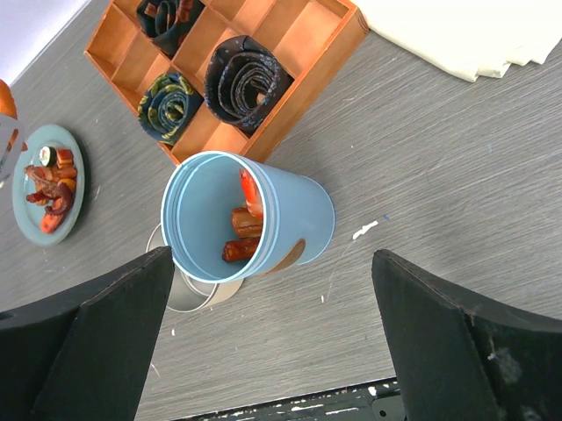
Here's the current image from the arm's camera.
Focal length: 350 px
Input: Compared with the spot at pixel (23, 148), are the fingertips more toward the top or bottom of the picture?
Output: bottom
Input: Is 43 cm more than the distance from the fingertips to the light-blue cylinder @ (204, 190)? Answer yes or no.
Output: yes
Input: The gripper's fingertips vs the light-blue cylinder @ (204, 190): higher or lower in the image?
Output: lower
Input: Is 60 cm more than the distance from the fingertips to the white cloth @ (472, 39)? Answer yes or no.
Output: yes
